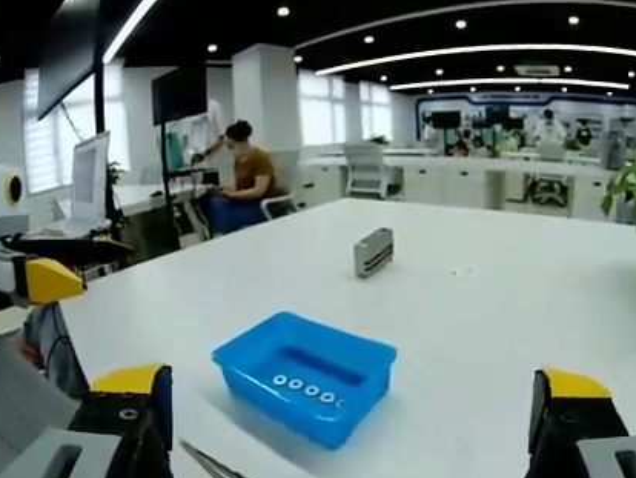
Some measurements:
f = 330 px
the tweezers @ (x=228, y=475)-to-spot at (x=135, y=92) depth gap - 132.3 inches
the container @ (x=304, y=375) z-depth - 14.2 inches
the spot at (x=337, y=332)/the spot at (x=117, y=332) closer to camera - The spot at (x=337, y=332)
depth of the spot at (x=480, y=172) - 95.0 inches
